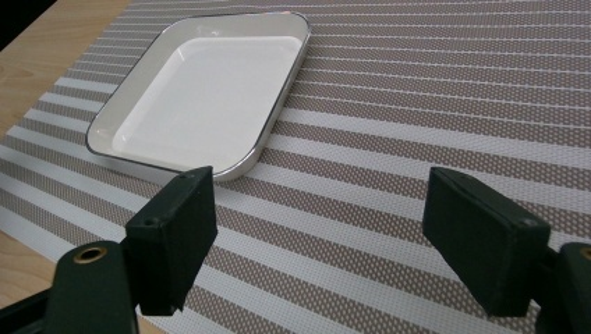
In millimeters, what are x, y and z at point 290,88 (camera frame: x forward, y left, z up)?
(214, 3, 55)

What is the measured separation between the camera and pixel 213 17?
276 mm

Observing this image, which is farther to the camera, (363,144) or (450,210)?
(363,144)

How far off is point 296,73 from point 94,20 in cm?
33.1

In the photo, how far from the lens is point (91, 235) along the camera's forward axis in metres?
0.201

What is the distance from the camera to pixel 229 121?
0.219m

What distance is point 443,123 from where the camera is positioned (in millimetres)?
170

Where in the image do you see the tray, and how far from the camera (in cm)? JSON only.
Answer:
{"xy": [208, 91], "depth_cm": 24.4}

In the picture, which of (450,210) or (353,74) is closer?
(450,210)

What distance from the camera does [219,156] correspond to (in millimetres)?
205

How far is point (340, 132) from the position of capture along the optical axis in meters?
0.187

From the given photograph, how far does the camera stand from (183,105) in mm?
244

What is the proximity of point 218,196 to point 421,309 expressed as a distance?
0.125 meters

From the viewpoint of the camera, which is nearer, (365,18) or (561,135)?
(561,135)

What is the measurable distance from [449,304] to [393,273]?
25mm

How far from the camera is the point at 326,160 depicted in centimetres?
17.9

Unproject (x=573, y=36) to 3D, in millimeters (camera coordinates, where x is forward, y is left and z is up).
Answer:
(175, -162, 76)
